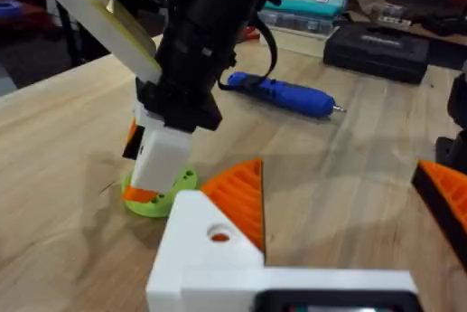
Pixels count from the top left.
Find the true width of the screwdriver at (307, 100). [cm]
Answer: approx. 4.4 cm
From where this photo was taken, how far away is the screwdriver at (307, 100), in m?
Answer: approx. 0.571 m
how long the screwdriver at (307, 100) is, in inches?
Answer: approx. 8.8 in
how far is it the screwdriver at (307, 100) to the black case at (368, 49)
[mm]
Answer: approx. 297 mm
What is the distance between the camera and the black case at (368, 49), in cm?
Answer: approx. 76.5 cm
